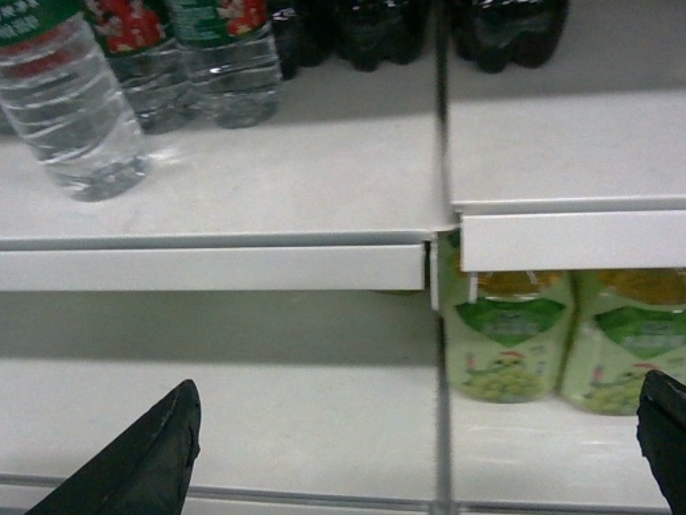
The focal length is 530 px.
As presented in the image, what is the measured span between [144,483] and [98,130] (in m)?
0.291

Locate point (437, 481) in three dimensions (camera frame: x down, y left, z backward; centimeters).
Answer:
(18.9, -7.9, -43.5)

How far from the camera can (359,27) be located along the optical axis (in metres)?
0.397

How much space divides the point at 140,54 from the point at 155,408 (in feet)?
1.080

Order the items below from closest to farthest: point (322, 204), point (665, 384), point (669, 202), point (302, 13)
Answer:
point (665, 384)
point (669, 202)
point (322, 204)
point (302, 13)

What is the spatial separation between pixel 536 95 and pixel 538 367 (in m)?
0.212

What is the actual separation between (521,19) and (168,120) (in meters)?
0.255

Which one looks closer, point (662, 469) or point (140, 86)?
point (662, 469)

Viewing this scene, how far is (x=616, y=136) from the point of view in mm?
301

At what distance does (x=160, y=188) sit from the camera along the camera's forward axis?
350 millimetres

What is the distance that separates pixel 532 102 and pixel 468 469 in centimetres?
29.3

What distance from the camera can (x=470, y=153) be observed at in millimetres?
307

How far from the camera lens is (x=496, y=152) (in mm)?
304

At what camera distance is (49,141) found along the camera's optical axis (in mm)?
317

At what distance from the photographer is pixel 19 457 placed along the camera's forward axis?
1.709ft

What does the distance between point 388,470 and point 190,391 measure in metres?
0.391

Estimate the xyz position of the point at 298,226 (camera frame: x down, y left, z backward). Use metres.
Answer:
(-0.017, 0.025, -0.304)

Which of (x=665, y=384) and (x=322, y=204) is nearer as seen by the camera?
(x=665, y=384)

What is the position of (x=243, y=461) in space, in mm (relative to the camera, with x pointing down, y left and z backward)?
(185, 90, -476)

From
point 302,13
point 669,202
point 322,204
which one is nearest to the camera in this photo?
point 669,202

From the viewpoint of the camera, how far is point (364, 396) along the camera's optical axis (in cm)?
50.2

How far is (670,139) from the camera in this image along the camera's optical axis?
0.956 ft
